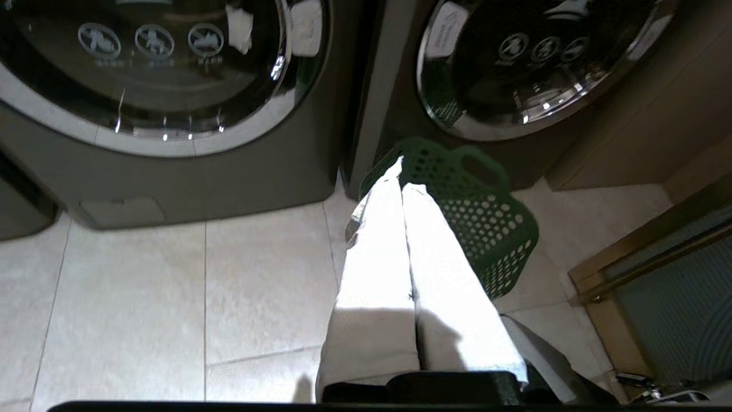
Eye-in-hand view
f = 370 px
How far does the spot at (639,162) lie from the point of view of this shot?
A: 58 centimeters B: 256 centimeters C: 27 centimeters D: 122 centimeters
D
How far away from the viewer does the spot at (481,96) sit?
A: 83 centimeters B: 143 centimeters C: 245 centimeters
A
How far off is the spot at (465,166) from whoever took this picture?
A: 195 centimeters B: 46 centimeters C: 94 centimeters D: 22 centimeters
C
